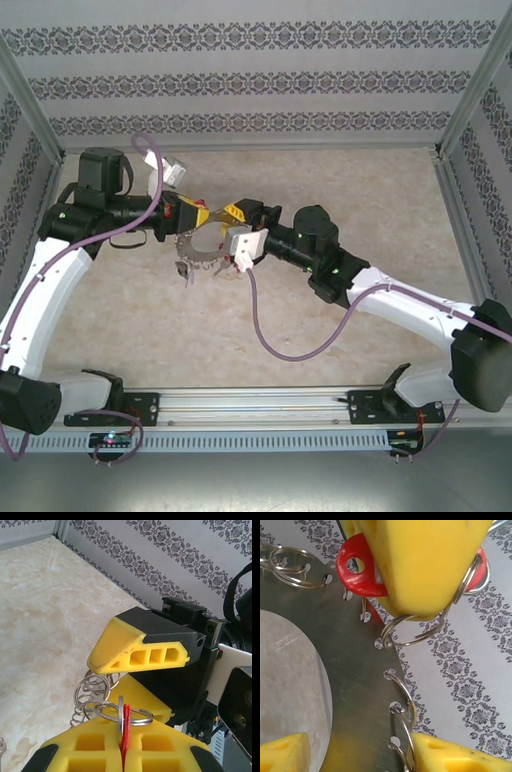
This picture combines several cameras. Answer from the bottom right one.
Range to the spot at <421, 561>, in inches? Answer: 2.7 in or so.
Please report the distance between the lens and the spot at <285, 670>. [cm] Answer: The camera is 56.7 cm from the spot at <285, 670>.
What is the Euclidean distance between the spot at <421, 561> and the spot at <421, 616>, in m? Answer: I get 0.018 m.
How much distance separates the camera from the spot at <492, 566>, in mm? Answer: 690 mm or so.
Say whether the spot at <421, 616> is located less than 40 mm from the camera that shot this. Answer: No.
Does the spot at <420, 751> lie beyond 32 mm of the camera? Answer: Yes.
